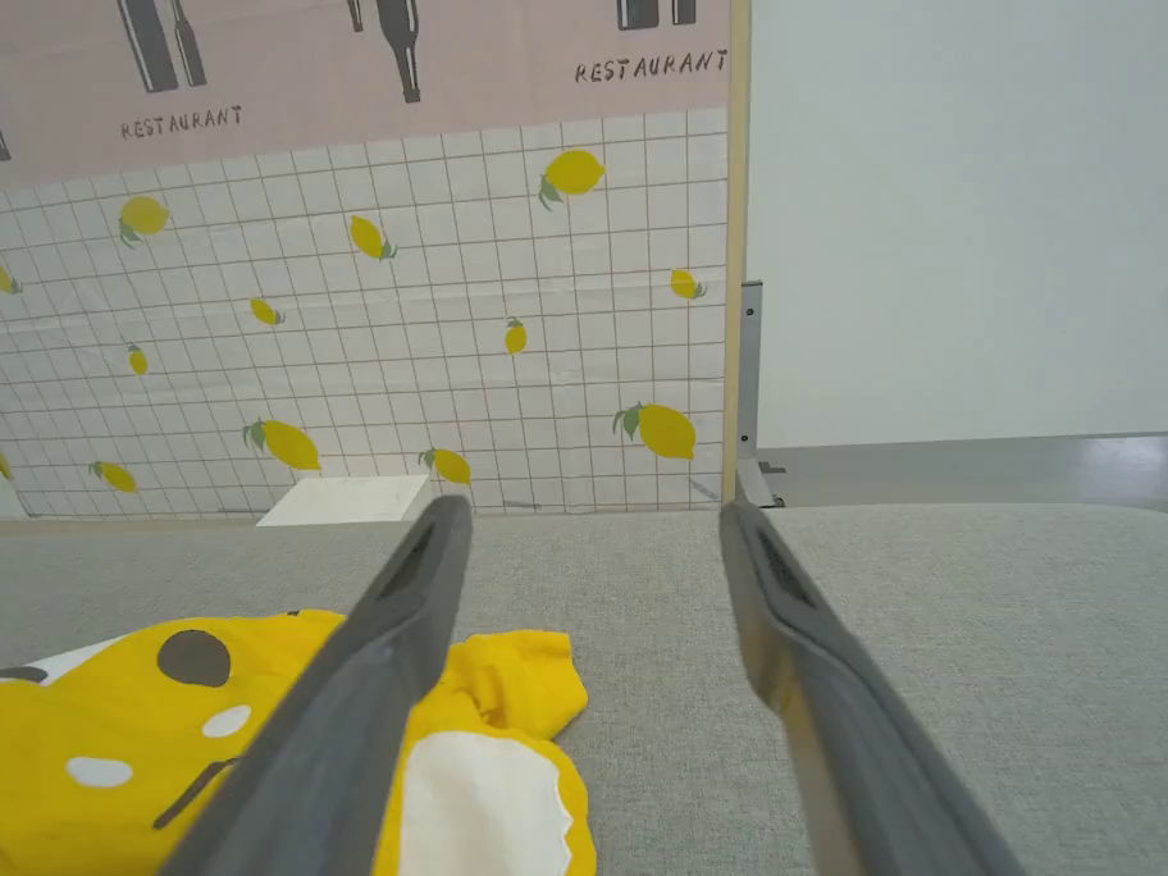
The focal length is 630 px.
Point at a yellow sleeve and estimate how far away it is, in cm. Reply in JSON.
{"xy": [514, 674], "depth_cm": 27.7}
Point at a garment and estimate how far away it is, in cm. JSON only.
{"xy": [46, 766], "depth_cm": 18.6}
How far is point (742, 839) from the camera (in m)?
0.219
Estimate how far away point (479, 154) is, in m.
0.764
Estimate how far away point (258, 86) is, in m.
0.753
